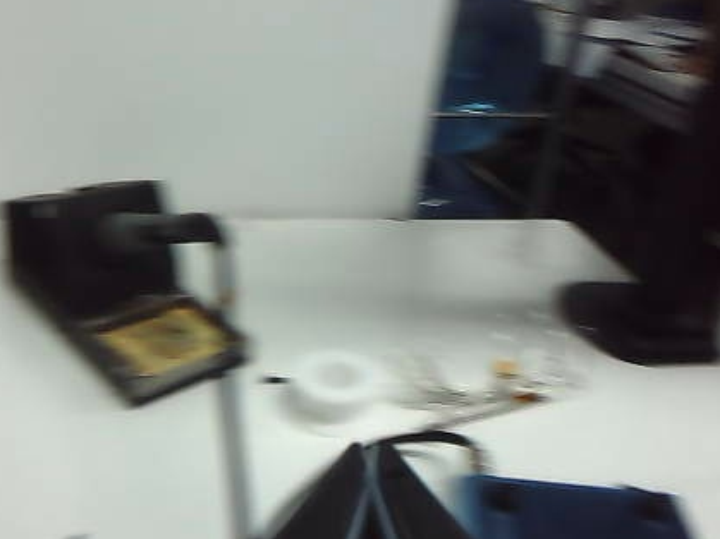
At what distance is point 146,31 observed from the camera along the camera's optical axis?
577 millimetres

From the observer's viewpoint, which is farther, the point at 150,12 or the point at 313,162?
the point at 313,162

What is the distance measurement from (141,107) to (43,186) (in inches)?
3.91

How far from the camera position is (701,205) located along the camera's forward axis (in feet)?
1.621

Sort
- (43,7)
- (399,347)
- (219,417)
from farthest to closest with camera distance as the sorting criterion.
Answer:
(43,7) > (399,347) > (219,417)

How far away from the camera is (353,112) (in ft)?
2.115

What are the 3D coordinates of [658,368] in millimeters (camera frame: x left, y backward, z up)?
(-182, -481, -60)

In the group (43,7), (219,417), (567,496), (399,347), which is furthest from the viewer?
(43,7)

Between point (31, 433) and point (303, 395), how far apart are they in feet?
0.423

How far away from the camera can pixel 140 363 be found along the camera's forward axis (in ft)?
1.338

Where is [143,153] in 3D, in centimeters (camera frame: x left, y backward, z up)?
(17.2, -61.8, 9.2)

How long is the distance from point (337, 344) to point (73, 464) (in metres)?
0.168

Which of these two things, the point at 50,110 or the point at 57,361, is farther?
the point at 50,110

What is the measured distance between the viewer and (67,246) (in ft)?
1.389

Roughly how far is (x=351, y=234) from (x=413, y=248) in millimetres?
51

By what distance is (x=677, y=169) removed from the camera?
0.497 m

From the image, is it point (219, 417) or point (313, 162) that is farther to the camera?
point (313, 162)

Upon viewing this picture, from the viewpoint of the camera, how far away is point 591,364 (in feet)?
1.565

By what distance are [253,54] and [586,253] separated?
309 mm

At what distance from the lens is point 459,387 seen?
17.29 inches

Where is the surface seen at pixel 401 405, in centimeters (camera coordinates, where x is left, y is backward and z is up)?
(-2.2, -41.7, -7.3)

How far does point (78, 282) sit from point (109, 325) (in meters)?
0.029

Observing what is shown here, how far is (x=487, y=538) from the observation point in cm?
29.0
